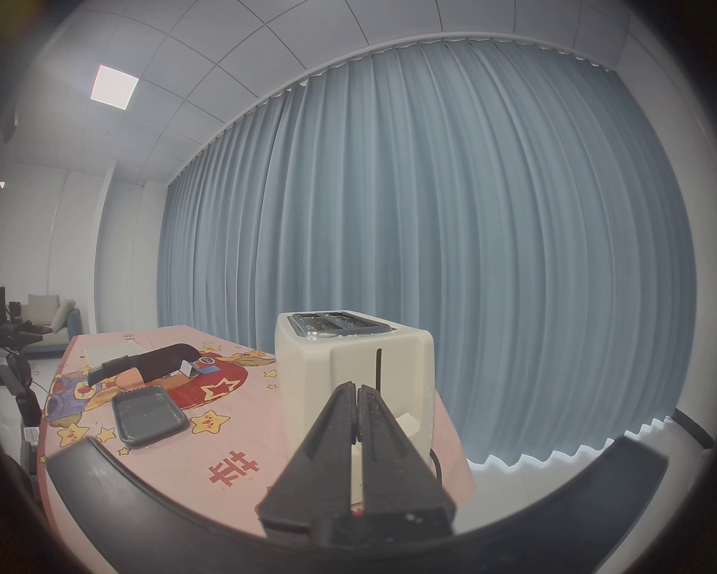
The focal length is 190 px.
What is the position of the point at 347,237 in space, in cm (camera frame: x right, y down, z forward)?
(-5.6, -25.6, 99.2)

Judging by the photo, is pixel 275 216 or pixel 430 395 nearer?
pixel 430 395

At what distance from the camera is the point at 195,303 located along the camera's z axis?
5.516 feet

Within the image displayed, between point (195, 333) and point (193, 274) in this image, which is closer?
point (195, 333)

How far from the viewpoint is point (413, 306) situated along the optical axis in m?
0.867

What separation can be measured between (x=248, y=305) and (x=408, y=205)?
1220 mm

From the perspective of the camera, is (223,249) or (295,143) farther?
(223,249)

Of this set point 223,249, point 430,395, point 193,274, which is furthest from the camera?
point 193,274

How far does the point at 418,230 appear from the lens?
851 mm

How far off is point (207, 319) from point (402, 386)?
2070 mm

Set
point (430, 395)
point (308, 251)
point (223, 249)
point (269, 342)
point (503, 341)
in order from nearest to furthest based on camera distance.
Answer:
1. point (430, 395)
2. point (503, 341)
3. point (308, 251)
4. point (269, 342)
5. point (223, 249)

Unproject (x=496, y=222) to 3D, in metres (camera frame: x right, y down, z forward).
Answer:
(0.618, -0.285, 0.731)

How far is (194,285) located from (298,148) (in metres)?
1.734

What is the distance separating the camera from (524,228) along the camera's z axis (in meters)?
0.689

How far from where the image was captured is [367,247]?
949 millimetres

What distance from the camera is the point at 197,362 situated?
0.398 metres

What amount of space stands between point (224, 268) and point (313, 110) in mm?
1459

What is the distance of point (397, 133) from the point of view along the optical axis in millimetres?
902

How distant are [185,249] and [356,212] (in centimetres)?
226.6

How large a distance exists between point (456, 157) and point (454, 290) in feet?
2.143

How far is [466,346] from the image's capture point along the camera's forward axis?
783 millimetres

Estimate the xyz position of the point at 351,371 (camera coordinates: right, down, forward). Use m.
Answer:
(-0.004, 0.058, 0.126)

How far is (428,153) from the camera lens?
0.835 m
